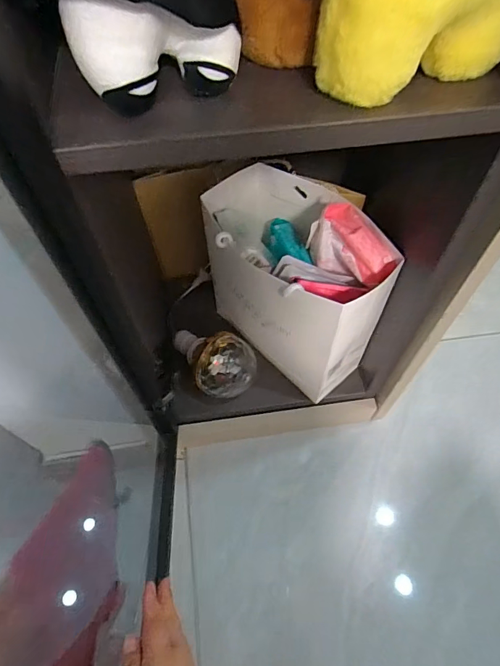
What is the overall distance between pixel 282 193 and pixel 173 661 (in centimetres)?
50.6

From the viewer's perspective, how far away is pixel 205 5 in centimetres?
23.1

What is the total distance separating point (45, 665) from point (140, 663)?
0.095 m

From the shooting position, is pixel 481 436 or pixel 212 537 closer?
pixel 212 537

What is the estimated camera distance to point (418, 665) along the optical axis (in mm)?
543

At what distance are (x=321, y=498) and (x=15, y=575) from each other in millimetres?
448

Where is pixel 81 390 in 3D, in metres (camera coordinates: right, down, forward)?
(-0.235, 0.080, 0.596)

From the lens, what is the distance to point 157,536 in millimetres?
543

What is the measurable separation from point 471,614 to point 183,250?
0.652 meters

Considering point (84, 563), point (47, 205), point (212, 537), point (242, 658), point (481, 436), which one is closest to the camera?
point (47, 205)

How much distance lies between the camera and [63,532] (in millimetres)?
314

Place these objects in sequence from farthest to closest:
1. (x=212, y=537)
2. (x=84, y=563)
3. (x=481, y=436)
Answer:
1. (x=481, y=436)
2. (x=212, y=537)
3. (x=84, y=563)

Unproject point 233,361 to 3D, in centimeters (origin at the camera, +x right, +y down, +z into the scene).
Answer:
(-2.3, 3.8, 58.5)

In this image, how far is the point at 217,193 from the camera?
51.9 cm

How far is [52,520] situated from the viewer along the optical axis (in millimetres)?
305

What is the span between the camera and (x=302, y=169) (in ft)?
2.051

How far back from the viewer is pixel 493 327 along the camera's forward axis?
80.5 cm

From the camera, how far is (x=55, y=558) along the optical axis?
30.6 cm

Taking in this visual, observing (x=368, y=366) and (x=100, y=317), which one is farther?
(x=368, y=366)

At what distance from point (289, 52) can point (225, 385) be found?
40.5 cm

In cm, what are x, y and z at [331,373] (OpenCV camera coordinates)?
(10.6, 5.3, 56.1)

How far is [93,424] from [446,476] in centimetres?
52.7

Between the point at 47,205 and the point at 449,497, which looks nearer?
the point at 47,205
